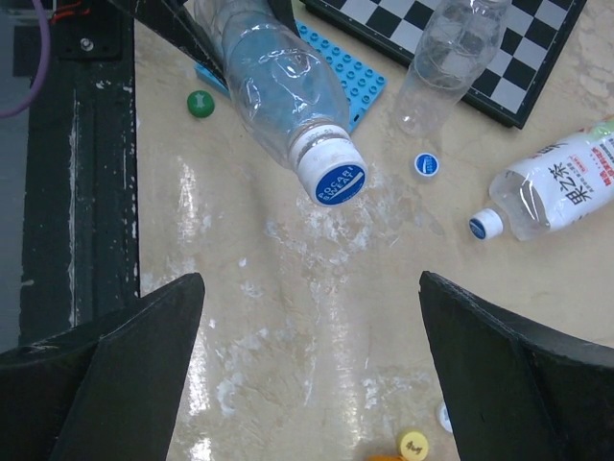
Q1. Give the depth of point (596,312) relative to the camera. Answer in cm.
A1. 42.8 cm

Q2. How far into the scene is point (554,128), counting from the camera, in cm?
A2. 47.4 cm

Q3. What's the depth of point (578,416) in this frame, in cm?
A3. 6.1 cm

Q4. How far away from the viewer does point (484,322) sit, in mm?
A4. 93 mm

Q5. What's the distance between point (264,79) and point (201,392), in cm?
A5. 31.2 cm

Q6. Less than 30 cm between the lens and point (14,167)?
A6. no

